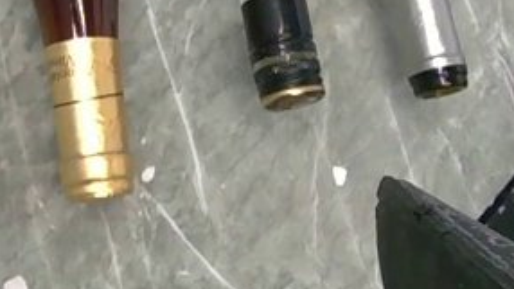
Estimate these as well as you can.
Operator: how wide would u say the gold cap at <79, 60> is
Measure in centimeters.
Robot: 2.7 cm
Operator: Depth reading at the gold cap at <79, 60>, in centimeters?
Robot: 30.4 cm
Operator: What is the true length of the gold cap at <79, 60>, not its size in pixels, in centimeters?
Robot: 6.3 cm
